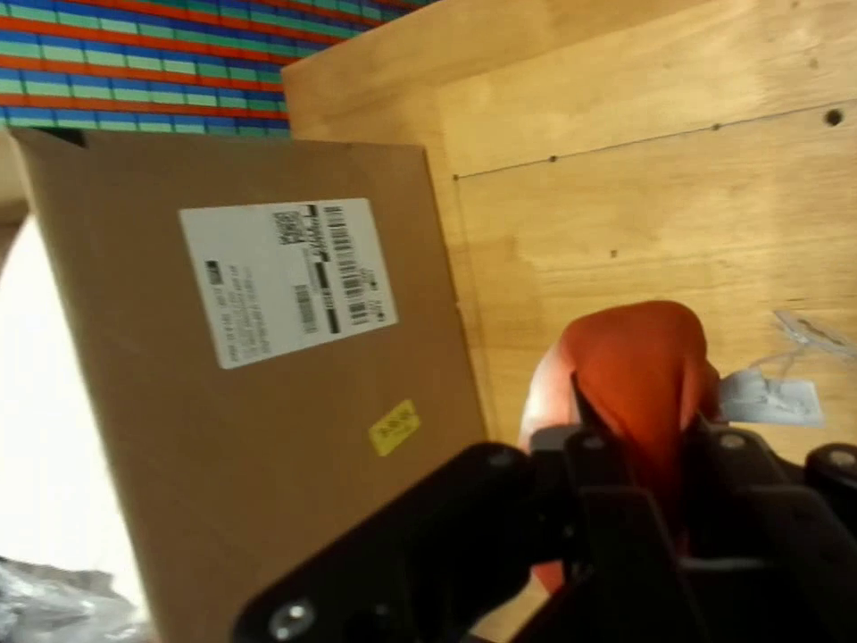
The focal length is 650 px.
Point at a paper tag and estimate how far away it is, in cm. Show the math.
Pixel: (287, 264)
Opposite edges: (273, 204), (310, 346)
Apparent size = √((310 − 273)² + (346 − 204)²) = 147 px
True size ≈ 10.4 cm
Depth = focal length × true size ÷ apparent size = 650 × 10.4 ÷ 147 = 46.0 cm
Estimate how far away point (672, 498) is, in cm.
13.7
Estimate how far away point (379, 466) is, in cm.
50.6
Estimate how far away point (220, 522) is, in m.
0.41
